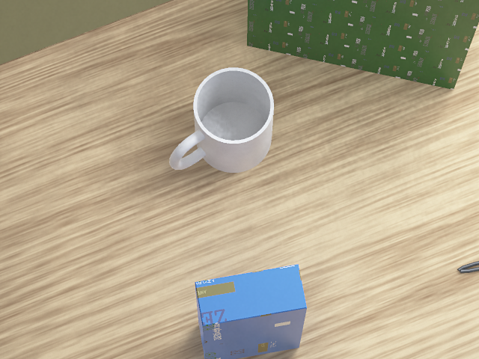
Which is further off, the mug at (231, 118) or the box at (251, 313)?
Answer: the mug
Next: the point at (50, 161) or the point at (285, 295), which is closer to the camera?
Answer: the point at (285, 295)
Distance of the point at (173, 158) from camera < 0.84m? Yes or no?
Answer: no
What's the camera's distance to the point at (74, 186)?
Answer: 1.62m
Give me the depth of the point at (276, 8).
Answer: 1.55m
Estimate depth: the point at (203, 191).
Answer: 1.62m
